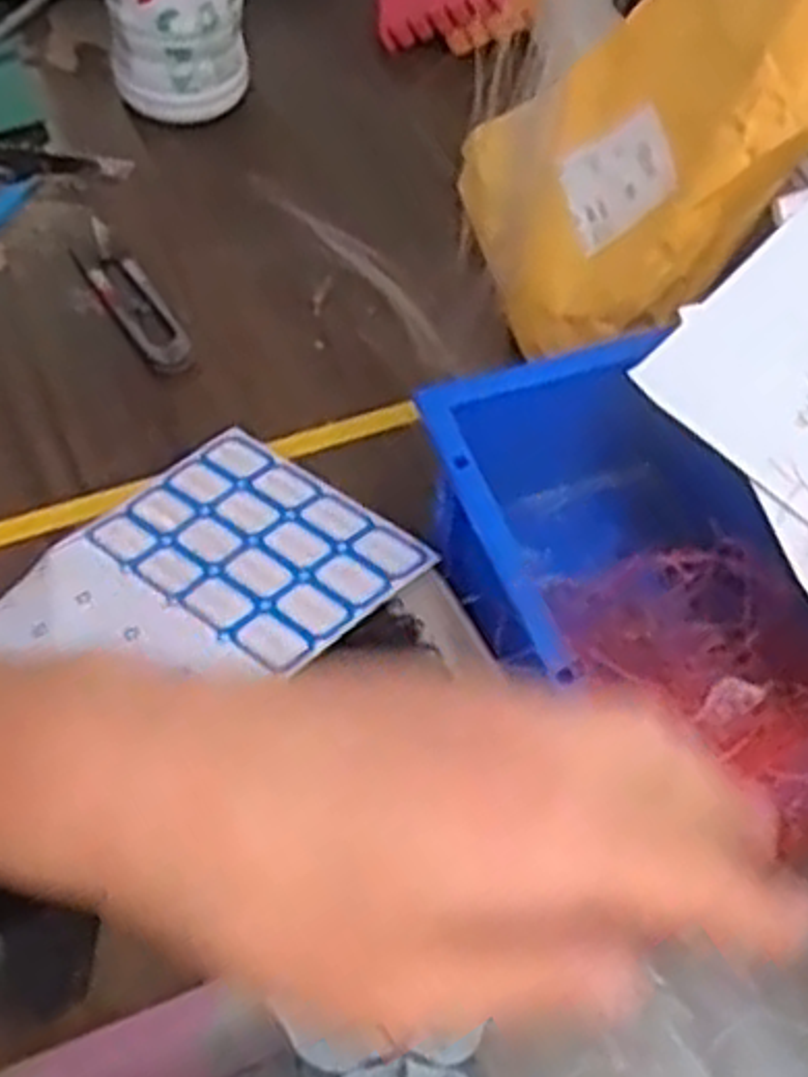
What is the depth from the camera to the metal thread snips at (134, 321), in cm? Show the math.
Opposite edges: (98, 255), (181, 374)
Physical span parallel to the image plane ≈ 6.6 cm
Apparent span = √((181 − 98)² + (374 − 255)²) = 145 px
Focal length ≈ 1340 px
Depth = focal length × physical span ÷ apparent span = 1340 × 6.6 ÷ 145 = 61.0 cm
